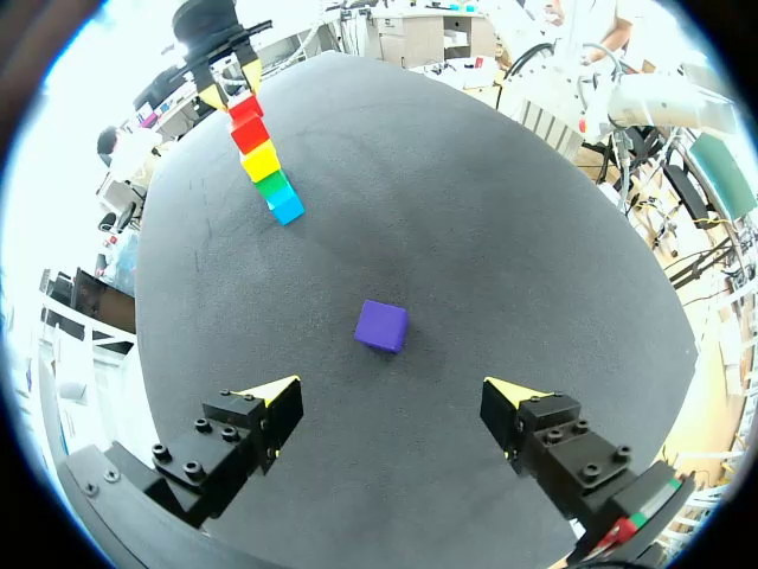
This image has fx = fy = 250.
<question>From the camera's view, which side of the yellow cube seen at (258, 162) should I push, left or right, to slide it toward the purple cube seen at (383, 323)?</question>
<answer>Left</answer>
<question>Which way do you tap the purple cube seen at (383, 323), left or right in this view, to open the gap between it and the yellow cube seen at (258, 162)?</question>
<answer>Right</answer>
